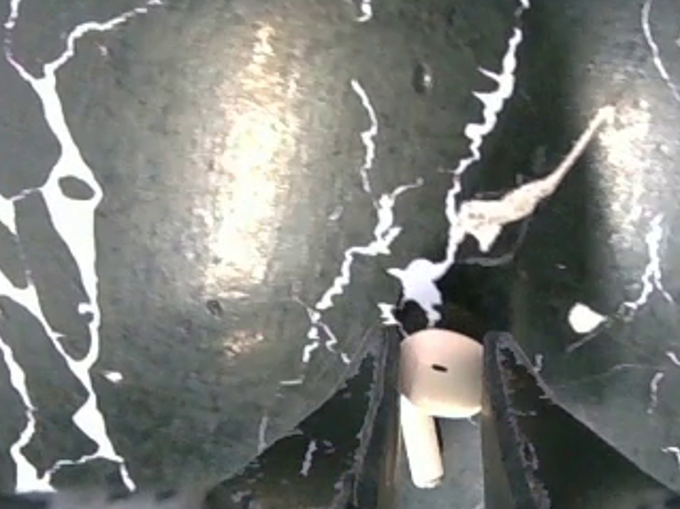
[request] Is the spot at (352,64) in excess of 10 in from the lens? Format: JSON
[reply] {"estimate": false}
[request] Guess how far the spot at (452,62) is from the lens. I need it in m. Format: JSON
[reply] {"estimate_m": 0.14}
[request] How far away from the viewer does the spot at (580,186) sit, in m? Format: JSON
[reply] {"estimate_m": 0.14}
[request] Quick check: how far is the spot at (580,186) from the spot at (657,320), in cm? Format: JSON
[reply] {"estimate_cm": 3}
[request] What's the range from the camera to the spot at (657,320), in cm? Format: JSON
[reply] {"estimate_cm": 15}
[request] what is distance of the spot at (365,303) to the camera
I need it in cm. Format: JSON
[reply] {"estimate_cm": 16}
